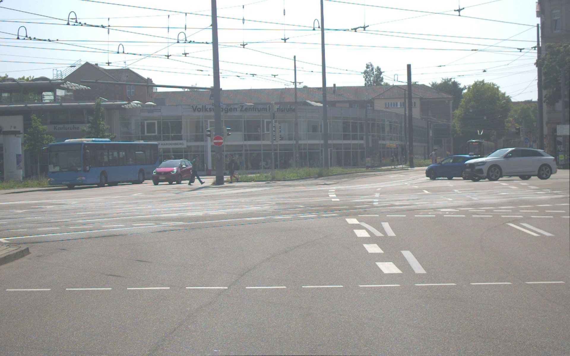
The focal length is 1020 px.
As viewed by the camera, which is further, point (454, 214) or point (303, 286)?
point (454, 214)

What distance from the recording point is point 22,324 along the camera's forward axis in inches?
372

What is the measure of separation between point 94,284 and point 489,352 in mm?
6056

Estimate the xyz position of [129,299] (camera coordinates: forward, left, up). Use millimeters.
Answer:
(11351, 1713, -1392)

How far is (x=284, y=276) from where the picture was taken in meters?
13.6

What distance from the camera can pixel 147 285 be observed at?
12.6m

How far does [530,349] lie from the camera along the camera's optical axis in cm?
818

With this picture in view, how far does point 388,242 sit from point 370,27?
1522cm

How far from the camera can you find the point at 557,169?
171 ft

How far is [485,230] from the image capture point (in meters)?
20.7

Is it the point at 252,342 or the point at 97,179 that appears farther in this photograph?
the point at 97,179

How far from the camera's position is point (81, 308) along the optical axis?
34.8 feet

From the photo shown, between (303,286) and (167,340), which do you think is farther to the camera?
(303,286)

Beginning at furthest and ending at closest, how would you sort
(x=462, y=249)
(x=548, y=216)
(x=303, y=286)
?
(x=548, y=216) → (x=462, y=249) → (x=303, y=286)

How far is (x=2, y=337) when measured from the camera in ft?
28.8

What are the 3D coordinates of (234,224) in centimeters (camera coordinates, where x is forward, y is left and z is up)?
(2243, 107, -111)

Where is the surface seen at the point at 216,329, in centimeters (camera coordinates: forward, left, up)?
(929, 61, -141)

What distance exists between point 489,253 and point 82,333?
9101mm

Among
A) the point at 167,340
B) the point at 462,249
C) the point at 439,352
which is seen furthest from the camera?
the point at 462,249

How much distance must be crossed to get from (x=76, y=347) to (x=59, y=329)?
3.36 feet

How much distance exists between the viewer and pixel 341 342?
858cm

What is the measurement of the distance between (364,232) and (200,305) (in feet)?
32.6

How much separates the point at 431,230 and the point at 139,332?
1247 cm
